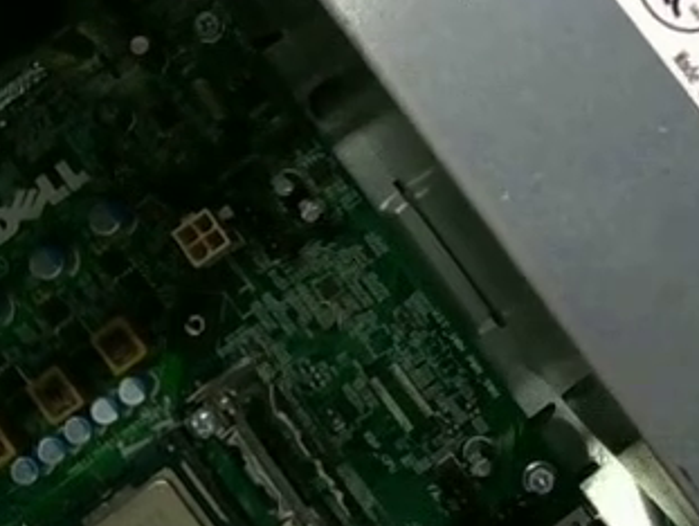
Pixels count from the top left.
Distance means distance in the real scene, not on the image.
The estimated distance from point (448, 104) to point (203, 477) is 16.0cm.
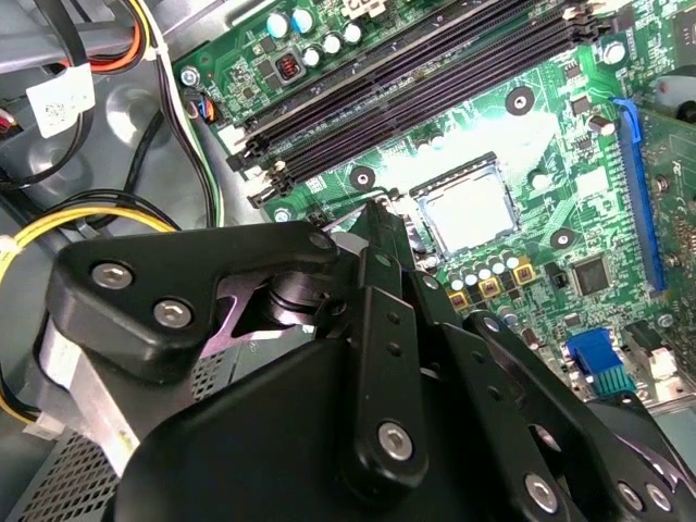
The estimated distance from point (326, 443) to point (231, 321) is 4.4cm.
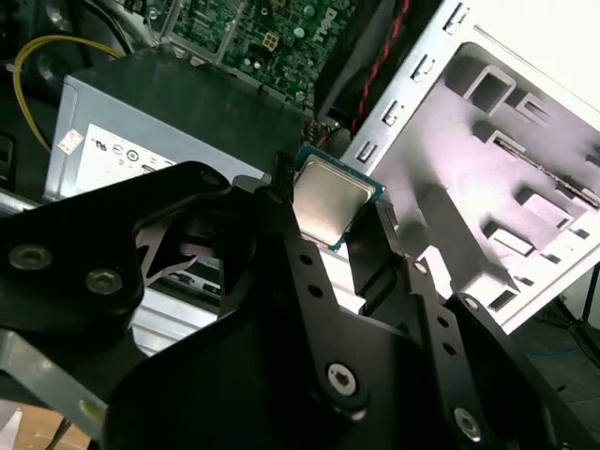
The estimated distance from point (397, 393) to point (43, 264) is 7.1cm.
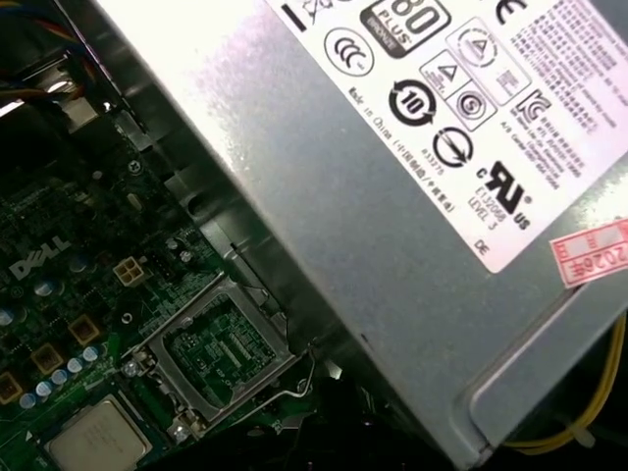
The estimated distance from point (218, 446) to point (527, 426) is 17.8cm.
